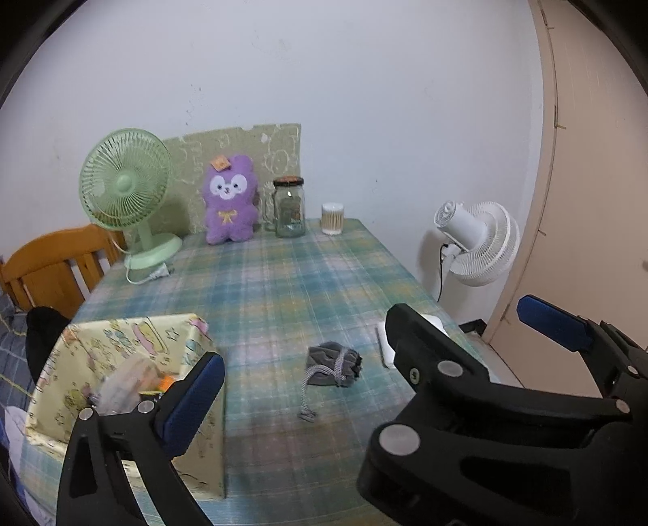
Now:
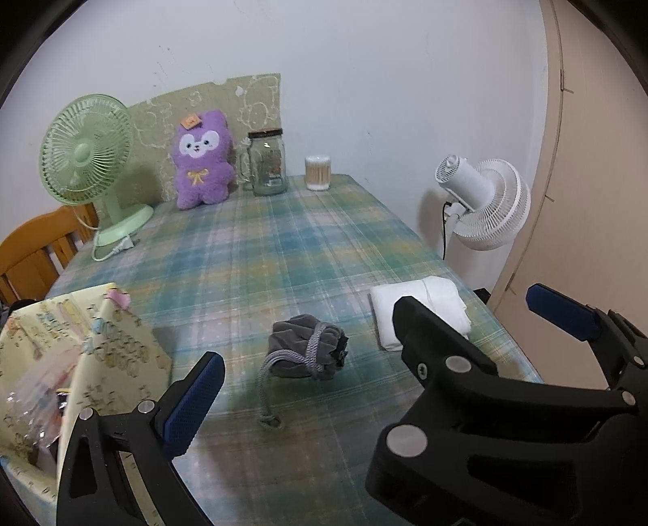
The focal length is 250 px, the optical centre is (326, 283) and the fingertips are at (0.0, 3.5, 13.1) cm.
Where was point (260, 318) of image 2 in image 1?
[294, 343]
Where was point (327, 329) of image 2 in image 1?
[349, 351]
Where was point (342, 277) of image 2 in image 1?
[355, 314]
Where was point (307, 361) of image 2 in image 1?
[335, 373]
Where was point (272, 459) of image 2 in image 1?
[309, 441]
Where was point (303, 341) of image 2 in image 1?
[332, 359]
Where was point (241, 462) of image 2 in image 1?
[286, 444]
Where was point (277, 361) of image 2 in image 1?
[314, 372]
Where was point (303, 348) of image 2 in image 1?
[332, 364]
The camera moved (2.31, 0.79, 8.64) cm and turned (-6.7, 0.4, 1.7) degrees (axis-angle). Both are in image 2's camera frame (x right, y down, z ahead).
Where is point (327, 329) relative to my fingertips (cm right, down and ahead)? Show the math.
Match in image 1: (349, 351)
Lens distortion: too large to triangulate
Depth ≈ 18.3 cm
Right of the camera = (x - centre x) × depth / focal length = (327 - 326) × 18.3 / 250 = 0.1 cm
Down from the camera = (y - centre y) × depth / focal length = (329 - 283) × 18.3 / 250 = 3.4 cm
Offset = (right, down, depth) - fingertips = (0.1, 3.4, 18.3) - (0.0, 3.5, 13.1) = (0.1, -0.1, 5.2) cm
Is that point where the fingertips would close? no
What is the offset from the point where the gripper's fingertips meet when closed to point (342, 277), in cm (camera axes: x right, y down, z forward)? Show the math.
Match in image 1: (355, 314)
Lens distortion: too large to triangulate
Depth ≈ 28.7 cm
Right of the camera = (x - centre x) × depth / focal length = (342 - 326) × 28.7 / 250 = 1.8 cm
Down from the camera = (y - centre y) × depth / focal length = (277 - 283) × 28.7 / 250 = -0.7 cm
Offset = (right, down, depth) - fingertips = (1.8, -0.7, 28.7) - (0.0, 3.5, 13.1) = (1.8, -4.2, 15.6) cm
Is that point where the fingertips would close? no
